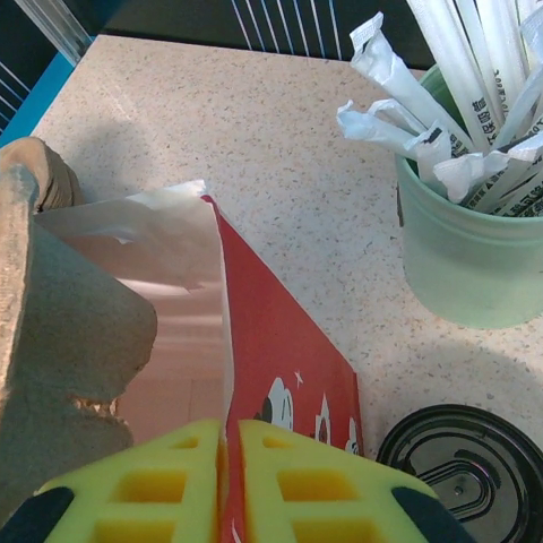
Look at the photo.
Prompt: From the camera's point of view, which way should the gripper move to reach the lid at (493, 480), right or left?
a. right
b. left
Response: a

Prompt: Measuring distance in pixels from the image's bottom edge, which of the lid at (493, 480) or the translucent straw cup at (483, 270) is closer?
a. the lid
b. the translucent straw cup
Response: a

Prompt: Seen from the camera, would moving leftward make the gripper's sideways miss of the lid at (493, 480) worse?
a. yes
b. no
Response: a

